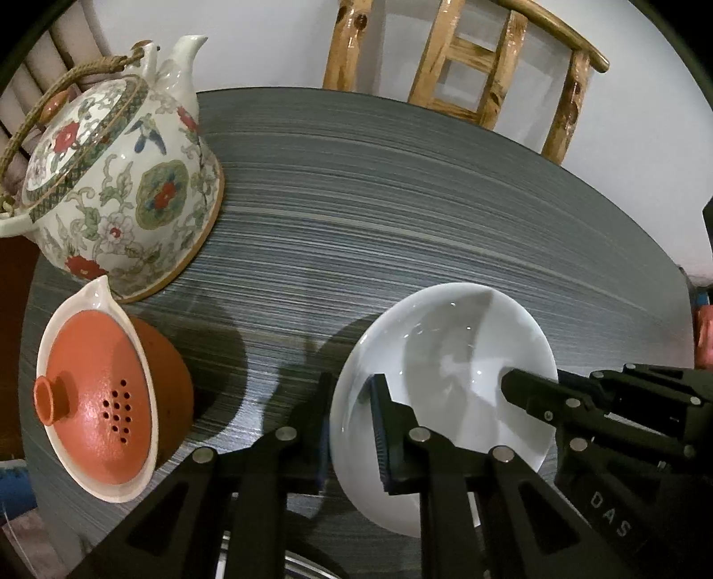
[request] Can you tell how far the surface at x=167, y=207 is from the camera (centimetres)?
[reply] 10.0 centimetres
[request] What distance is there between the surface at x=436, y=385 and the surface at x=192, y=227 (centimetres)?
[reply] 15.5 centimetres
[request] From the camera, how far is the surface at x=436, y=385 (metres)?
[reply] 0.131 metres
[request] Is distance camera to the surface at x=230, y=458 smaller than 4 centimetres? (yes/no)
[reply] No
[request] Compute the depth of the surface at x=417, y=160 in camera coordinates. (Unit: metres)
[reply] 0.179 metres
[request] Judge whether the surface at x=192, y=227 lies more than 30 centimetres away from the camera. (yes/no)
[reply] No
